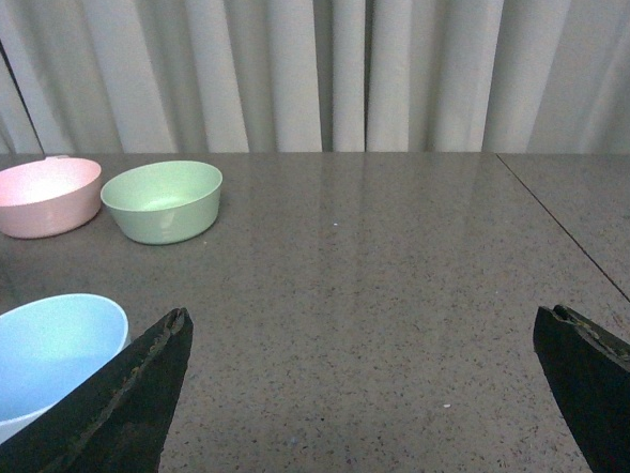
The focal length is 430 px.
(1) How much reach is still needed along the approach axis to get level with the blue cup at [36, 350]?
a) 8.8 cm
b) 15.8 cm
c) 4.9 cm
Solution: a
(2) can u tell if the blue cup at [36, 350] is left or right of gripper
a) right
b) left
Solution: b
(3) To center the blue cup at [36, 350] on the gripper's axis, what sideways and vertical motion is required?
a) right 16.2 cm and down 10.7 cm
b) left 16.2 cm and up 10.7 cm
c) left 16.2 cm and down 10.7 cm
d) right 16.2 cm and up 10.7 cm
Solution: c
